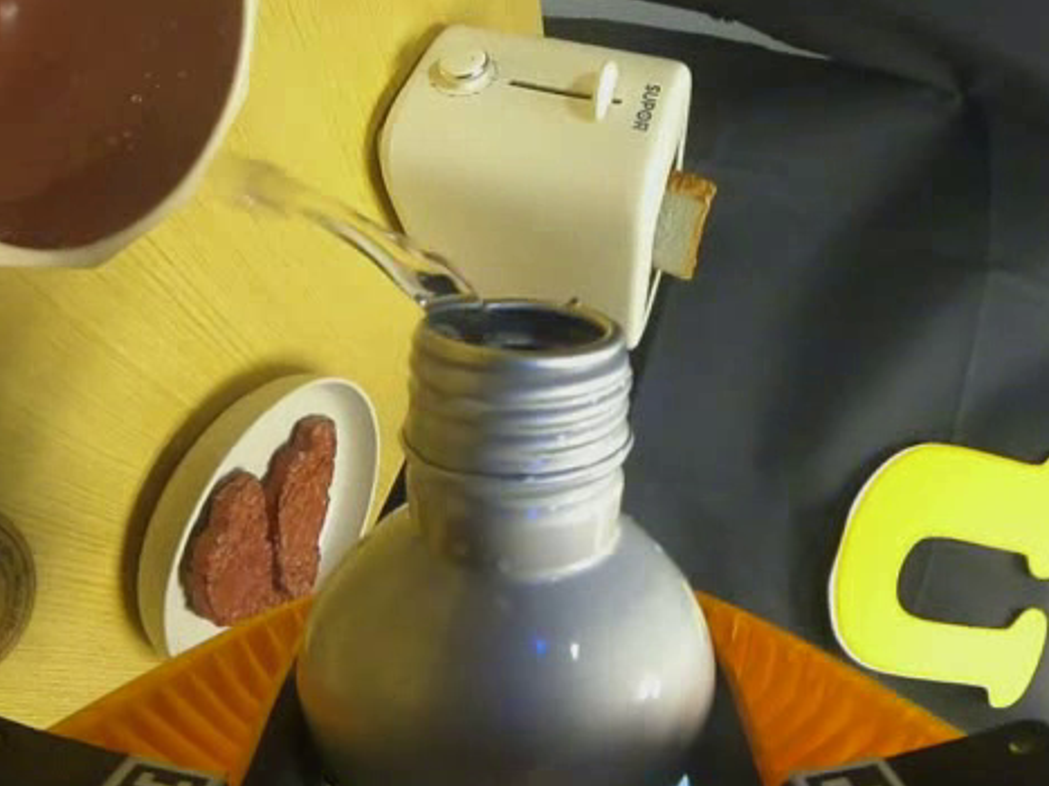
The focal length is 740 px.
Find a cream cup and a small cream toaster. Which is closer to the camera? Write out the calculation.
Cream cup: pixel (52, 50), depth ≈ 14.9 cm
Small cream toaster: pixel (535, 162), depth ≈ 37.4 cm
Comparison: 14.9 < 37.4
Closer to the camera: cream cup
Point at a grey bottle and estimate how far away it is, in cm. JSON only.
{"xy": [506, 623], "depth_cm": 8.8}
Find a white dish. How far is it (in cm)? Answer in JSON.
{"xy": [176, 542], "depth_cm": 27.0}
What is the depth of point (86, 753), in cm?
6.7
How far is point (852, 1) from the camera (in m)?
0.770
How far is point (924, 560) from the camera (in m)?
0.608
